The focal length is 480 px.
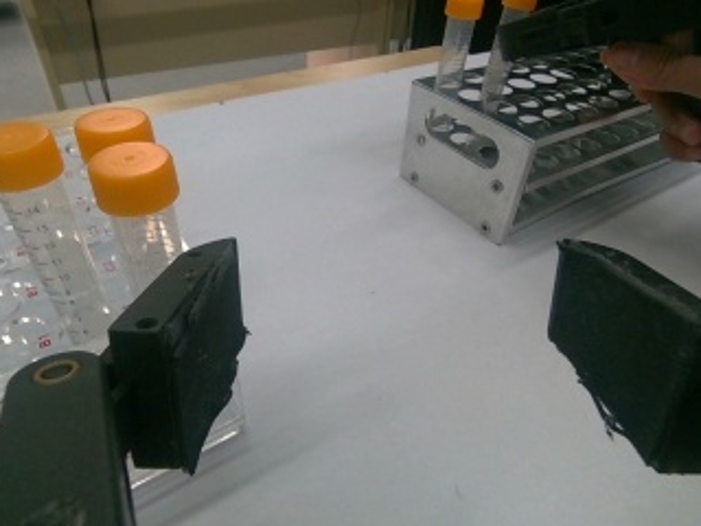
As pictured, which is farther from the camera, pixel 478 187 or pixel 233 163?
pixel 233 163

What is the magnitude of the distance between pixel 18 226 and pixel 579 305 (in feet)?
0.483

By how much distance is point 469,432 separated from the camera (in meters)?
0.202

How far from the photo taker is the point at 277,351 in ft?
0.750

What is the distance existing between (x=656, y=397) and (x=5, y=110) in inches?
98.89

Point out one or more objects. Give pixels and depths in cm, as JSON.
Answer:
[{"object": "metal rack", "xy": [496, 165], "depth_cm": 28.4}]

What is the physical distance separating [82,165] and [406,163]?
0.215 metres

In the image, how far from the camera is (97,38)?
1312mm

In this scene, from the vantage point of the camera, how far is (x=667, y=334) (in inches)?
2.80

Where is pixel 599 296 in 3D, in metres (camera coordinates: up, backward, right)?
(-0.006, -0.087, 0.045)

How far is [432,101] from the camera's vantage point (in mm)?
309

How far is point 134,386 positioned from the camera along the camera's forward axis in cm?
6.8

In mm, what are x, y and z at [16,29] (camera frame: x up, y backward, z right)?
(1415, -2849, -2025)

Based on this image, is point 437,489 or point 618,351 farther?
point 437,489

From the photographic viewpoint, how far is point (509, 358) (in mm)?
234

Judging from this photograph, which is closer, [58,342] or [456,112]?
[58,342]

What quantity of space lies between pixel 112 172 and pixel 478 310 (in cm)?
19.8

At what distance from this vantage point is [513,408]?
0.698 feet
